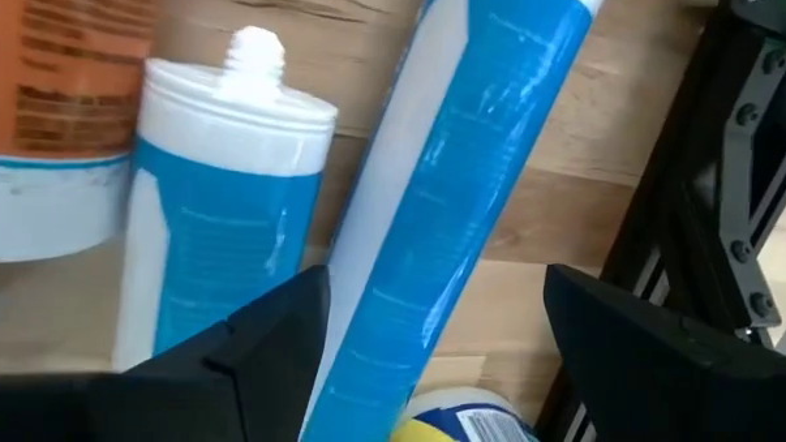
Which horizontal and vertical shift centers the end effector on the black frame rail seen at x=724, y=194 in cm?
=> Just 11 centimeters to the right and 0 centimeters up.
How far must I push the gripper forward so the fingertips line up with the black frame rail seen at x=724, y=194 in cm?
=> Still 6 centimeters.
